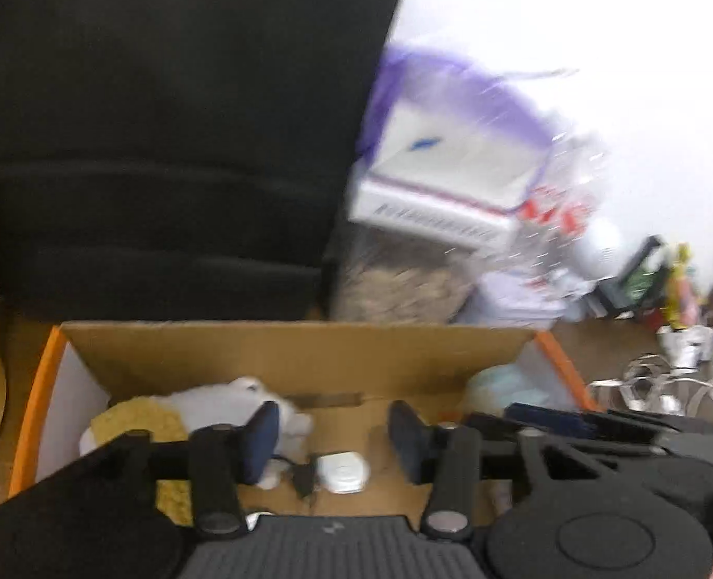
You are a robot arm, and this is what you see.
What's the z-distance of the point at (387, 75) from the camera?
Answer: About 16.8 cm.
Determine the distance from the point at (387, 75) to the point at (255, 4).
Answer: About 7.7 cm, straight-line.
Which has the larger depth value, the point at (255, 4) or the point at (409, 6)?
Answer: The point at (409, 6) is more distant.
